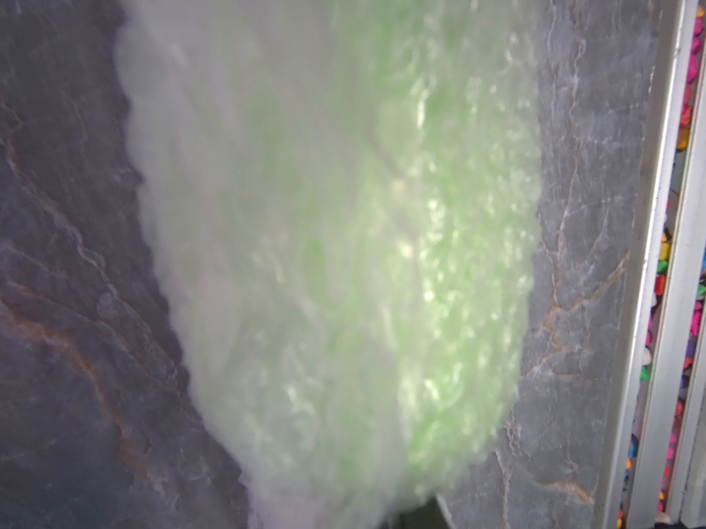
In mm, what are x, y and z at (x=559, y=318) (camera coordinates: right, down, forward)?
(106, 26, 142)

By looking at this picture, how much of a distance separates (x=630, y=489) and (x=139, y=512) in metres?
0.28

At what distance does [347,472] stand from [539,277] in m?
0.12

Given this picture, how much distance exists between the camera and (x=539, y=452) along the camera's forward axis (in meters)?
0.16

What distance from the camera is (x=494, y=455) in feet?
0.51

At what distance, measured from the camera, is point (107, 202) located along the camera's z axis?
122 millimetres

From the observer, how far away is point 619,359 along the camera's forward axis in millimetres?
151

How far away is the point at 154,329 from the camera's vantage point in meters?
0.13

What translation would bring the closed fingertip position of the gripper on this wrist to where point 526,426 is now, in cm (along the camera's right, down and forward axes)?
(8.5, 3.3, 5.9)

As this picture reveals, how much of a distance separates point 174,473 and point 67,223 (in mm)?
110

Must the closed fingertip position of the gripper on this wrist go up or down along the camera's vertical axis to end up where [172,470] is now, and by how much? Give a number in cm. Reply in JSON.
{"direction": "down", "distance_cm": 3.9}

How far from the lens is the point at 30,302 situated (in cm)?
12.8

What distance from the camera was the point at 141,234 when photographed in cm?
12.5

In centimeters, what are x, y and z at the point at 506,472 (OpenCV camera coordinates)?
(8.6, 10.9, 15.9)

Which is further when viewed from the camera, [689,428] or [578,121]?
[689,428]

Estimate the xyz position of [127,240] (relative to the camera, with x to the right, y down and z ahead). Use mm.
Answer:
(-87, -9, 125)

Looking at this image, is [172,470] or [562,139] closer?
[562,139]

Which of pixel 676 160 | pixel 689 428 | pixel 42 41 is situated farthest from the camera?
pixel 689 428

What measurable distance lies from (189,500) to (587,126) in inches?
9.72

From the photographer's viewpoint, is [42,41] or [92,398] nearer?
[42,41]

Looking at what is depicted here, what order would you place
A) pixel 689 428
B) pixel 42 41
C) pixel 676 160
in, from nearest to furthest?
1. pixel 42 41
2. pixel 676 160
3. pixel 689 428

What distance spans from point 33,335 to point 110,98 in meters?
0.09

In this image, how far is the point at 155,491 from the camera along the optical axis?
14.8 cm

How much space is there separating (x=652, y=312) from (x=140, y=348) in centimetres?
25.8

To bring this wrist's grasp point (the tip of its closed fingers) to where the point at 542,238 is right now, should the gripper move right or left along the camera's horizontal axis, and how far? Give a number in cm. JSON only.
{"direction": "right", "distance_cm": 8.1}

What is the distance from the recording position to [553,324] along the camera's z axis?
0.468ft

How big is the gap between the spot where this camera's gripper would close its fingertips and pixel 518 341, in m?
0.09
